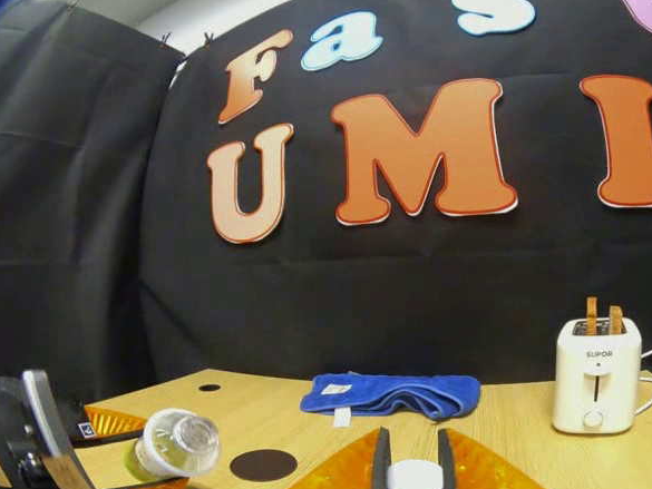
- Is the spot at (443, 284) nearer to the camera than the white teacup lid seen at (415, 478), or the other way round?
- The white teacup lid seen at (415, 478)
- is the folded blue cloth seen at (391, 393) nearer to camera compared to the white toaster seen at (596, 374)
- Nope
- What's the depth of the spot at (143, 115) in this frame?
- 116.5 cm
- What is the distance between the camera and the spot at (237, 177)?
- 89.0 cm
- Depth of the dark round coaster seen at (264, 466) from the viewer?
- 38.3 cm
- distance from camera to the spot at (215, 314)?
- 88.0 cm
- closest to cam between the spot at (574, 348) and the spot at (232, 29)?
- The spot at (574, 348)
